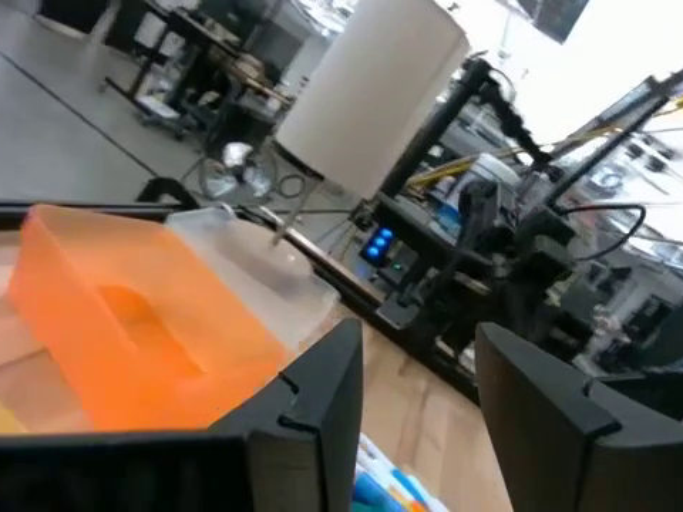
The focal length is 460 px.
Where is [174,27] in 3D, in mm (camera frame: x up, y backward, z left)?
(1947, -4059, 1414)

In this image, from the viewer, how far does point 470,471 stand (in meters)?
0.415

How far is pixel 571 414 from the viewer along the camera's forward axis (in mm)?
62

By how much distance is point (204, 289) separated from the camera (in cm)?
42.5

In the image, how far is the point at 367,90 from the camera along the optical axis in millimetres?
548

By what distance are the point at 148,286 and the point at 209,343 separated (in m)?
0.079

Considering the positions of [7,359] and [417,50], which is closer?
[7,359]

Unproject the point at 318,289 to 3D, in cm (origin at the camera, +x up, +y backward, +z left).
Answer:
(-4.1, -56.5, 2.7)

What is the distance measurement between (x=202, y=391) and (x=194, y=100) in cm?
429.6

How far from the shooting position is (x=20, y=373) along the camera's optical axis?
0.325 m

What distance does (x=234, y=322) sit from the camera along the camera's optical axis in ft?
1.325

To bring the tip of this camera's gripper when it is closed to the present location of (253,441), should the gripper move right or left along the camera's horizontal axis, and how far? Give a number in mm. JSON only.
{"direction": "left", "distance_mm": 27}

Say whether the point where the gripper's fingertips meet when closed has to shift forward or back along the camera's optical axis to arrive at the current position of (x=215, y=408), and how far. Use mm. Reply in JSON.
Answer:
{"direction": "forward", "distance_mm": 208}

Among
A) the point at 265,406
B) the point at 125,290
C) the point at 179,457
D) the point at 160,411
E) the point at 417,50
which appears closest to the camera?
the point at 179,457

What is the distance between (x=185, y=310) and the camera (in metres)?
0.417

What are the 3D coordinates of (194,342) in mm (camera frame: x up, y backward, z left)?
(-74, -408, 126)

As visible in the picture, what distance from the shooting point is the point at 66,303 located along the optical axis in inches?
12.85

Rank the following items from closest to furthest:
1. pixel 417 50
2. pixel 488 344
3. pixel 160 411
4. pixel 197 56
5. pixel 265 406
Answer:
pixel 265 406 < pixel 488 344 < pixel 160 411 < pixel 417 50 < pixel 197 56

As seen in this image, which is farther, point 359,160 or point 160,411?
point 359,160

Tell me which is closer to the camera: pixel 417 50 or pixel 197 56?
pixel 417 50

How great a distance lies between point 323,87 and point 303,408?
1.814ft

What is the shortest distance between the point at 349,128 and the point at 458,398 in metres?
0.349

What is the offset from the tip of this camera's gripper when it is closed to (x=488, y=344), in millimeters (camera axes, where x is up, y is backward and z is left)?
(2, 17, -10)

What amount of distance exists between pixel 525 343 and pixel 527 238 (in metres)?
0.475

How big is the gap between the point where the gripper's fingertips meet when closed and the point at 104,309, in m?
0.255

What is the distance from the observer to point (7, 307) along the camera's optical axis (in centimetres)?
36.9

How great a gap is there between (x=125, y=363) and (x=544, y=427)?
284 millimetres
